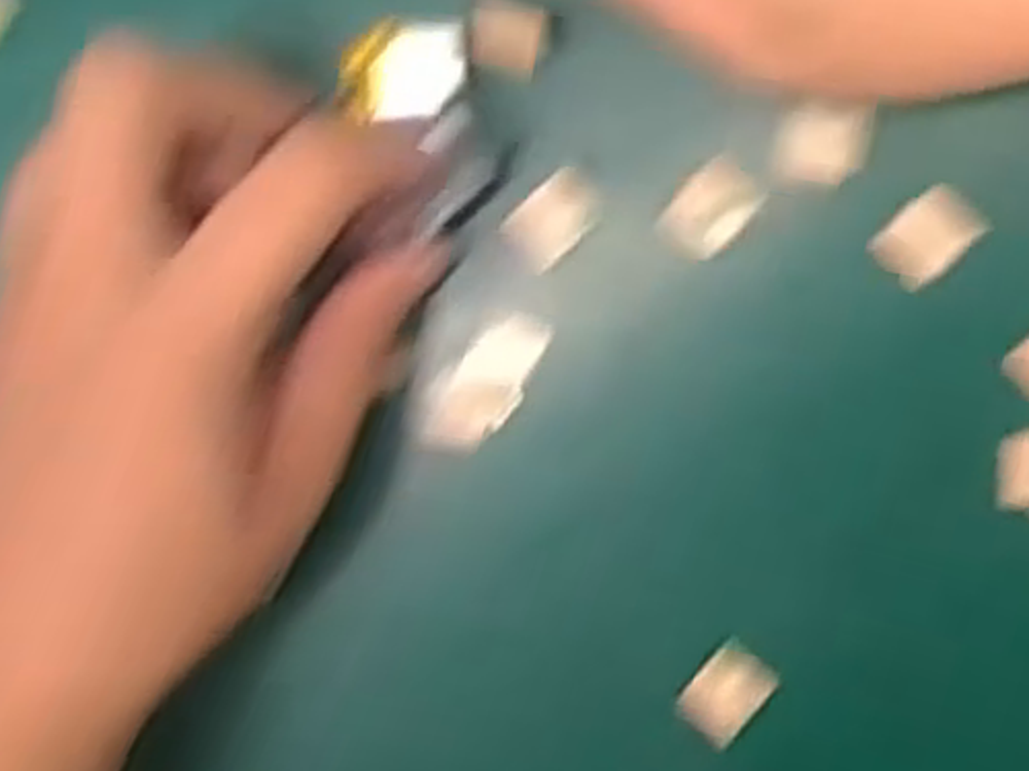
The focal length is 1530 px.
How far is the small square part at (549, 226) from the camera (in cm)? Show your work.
Edges: (517, 254), (590, 183)
True size: about 2.4 cm
Size in the image = sqrt((590 - 517)^2 + (254 - 183)^2) = 102 px
Distance = focal length * true size / size in the image = 1530 * 2.4 / 102 = 36.0 cm
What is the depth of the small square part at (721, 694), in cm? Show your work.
Edges: (760, 657), (694, 731)
True size: about 2.2 cm
Size in the image = sqrt((760 - 694)^2 + (731 - 657)^2) = 99 px
Distance = focal length * true size / size in the image = 1530 * 2.2 / 99 = 34.0 cm
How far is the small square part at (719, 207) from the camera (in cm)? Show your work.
Edges: (747, 171), (675, 248)
True size: about 2.4 cm
Size in the image = sqrt((747 - 675)^2 + (248 - 171)^2) = 105 px
Distance = focal length * true size / size in the image = 1530 * 2.4 / 105 = 35.0 cm
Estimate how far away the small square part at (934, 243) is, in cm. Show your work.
Edges: (889, 273), (964, 197)
True size: about 2.4 cm
Size in the image = sqrt((964 - 889)^2 + (273 - 197)^2) = 107 px
Distance = focal length * true size / size in the image = 1530 * 2.4 / 107 = 34.3 cm
